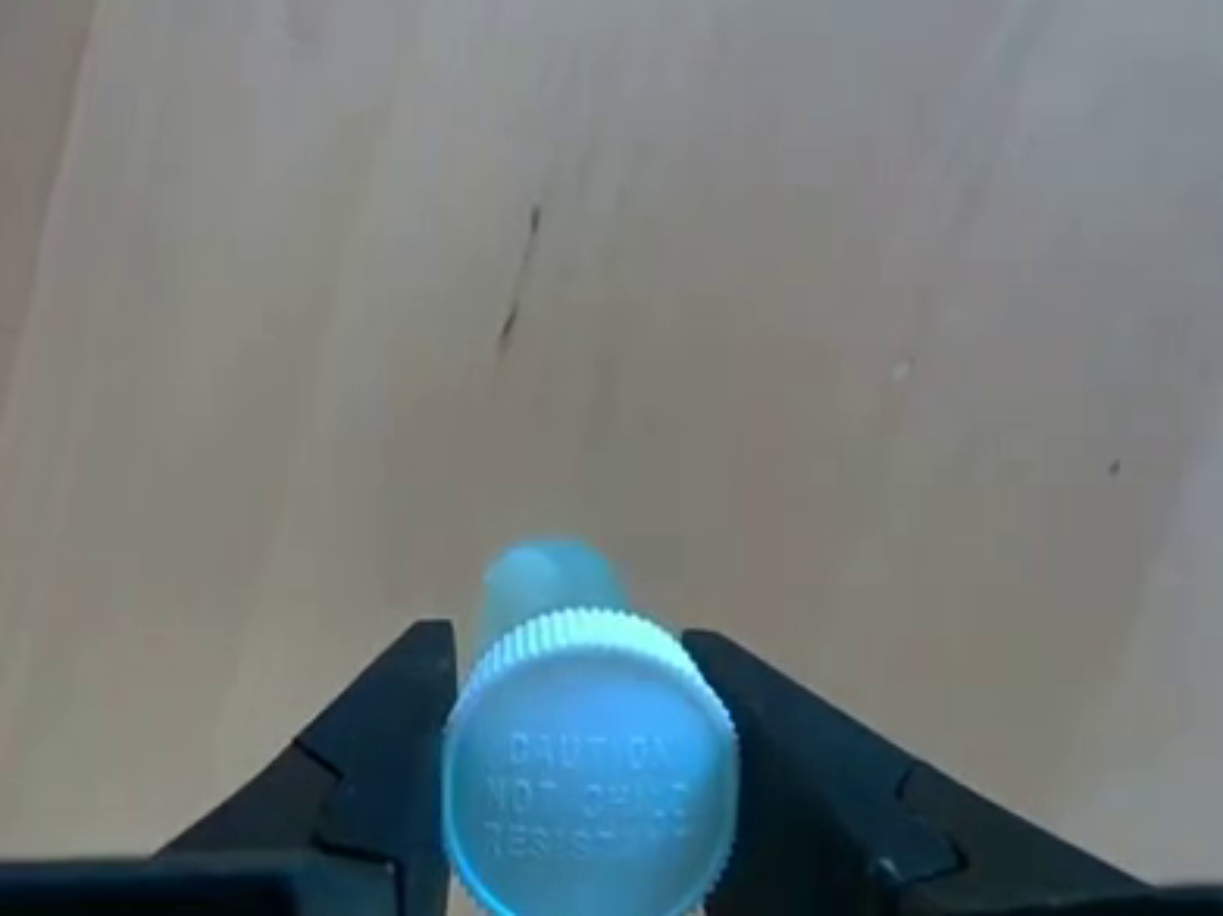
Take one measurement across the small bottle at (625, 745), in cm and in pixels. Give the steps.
Physical span: about 2.3 cm
Edges: (445, 745), (736, 745)
Apparent span = 736 - 445 = 291 px
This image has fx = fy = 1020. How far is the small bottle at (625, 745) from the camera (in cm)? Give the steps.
Distance = focal length * physical span / apparent span = 1020 * 2.3 / 291 = 8.1 cm
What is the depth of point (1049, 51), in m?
0.152
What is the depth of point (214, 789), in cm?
17.0
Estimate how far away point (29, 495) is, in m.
0.163
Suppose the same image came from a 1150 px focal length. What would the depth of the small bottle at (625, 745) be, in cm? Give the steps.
Distance = focal length * physical span / apparent span = 1150 * 2.3 / 291 = 9.1 cm
